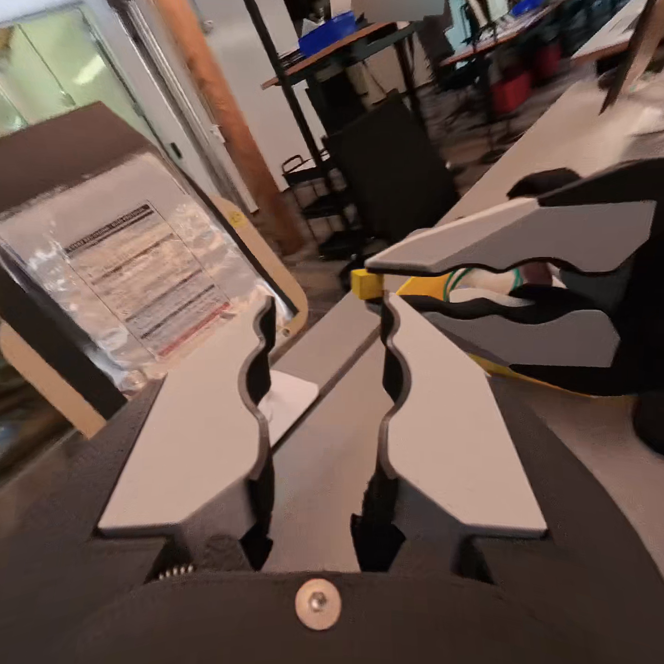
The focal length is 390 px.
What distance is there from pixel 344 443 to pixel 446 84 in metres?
4.903

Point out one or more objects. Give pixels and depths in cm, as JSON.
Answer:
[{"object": "small yellow block", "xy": [366, 284], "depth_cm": 15.8}, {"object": "white card", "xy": [293, 400], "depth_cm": 65.7}, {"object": "plastic-wrapped sheet", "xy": [127, 269], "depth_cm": 48.7}]

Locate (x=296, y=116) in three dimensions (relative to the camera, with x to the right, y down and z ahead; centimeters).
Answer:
(-18.3, -109.0, 198.4)

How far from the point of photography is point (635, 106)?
1.181 metres

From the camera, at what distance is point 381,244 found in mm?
2874

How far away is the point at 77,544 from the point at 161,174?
22.06 inches

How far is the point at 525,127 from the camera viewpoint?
3.535 m

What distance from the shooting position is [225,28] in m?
4.710

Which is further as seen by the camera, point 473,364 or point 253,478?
point 473,364

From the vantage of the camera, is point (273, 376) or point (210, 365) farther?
point (273, 376)

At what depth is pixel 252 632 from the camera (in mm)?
48

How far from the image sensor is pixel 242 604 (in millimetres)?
50

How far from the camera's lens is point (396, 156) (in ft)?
4.017

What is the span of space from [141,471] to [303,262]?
3181 mm

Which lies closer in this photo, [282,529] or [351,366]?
[282,529]

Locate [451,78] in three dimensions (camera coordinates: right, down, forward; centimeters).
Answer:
(129.4, -274.7, 425.0)

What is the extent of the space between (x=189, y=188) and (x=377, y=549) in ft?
1.667

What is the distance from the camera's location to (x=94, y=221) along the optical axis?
478mm
